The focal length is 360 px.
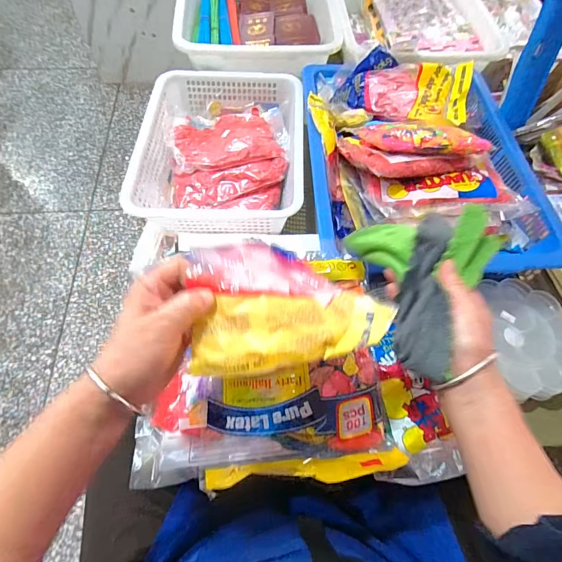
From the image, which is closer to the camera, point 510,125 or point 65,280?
point 510,125

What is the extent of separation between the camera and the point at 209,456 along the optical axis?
378 millimetres

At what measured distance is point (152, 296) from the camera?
0.284m

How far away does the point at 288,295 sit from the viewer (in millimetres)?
323

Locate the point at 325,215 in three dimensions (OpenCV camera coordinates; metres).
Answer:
(0.065, -0.095, 0.531)

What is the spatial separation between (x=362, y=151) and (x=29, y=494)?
0.552 meters

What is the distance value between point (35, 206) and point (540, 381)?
1614 mm

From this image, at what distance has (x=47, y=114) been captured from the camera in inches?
65.46

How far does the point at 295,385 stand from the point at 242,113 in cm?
62.6

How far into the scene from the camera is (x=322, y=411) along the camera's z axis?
396mm

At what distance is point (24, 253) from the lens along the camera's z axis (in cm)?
128.0

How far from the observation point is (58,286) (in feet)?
3.974

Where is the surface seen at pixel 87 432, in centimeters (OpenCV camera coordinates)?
(-13.7, 10.7, 25.8)

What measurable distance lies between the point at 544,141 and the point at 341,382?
25.83 inches

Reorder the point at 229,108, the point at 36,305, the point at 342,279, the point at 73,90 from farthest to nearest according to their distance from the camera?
the point at 73,90 > the point at 36,305 > the point at 229,108 > the point at 342,279

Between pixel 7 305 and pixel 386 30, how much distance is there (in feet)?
4.441

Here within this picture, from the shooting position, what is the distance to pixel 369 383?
1.424 feet

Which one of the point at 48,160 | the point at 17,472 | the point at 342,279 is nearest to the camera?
the point at 17,472

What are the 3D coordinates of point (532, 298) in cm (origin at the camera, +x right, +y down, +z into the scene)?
(39.3, 2.7, 56.6)

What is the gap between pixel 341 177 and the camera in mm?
641

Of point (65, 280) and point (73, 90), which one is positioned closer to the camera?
point (65, 280)

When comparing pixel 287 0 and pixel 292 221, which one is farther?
pixel 287 0

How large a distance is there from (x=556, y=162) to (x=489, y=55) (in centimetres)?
27.6
